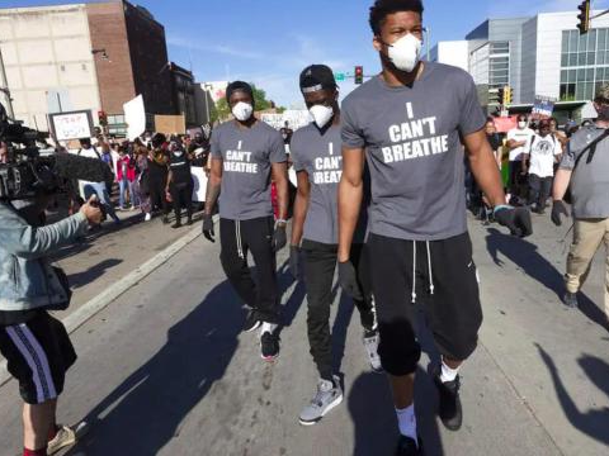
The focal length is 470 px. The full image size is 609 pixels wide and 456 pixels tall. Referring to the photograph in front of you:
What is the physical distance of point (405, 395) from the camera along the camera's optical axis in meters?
2.45

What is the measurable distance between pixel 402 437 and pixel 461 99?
1.77m

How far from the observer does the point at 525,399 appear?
2.85 metres

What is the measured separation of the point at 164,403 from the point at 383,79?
8.13 ft

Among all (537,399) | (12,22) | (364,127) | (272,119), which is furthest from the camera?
(12,22)

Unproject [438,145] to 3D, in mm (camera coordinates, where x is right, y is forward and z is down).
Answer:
(642, 2205, -398)

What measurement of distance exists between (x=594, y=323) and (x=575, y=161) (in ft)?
4.69

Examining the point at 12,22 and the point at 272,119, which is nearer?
the point at 272,119

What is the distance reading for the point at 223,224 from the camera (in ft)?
13.3

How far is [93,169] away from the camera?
2.51 meters

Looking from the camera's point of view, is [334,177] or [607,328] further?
[607,328]

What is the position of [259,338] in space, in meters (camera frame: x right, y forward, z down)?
(-0.38, 4.05, 0.95)

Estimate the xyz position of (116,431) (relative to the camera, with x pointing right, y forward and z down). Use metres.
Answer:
(-1.14, 2.91, 1.24)

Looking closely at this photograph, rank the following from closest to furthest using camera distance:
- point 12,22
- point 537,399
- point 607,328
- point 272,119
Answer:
point 537,399 < point 607,328 < point 272,119 < point 12,22

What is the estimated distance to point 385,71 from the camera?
232 centimetres

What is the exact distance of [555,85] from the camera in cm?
6179

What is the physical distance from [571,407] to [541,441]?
1.47 ft

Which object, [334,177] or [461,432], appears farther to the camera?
[334,177]

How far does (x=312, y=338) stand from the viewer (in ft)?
10.1

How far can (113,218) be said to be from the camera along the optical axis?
1083cm

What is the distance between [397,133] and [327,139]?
37.0 inches

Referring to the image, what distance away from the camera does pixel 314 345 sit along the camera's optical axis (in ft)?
10.1

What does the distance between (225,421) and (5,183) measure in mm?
1788
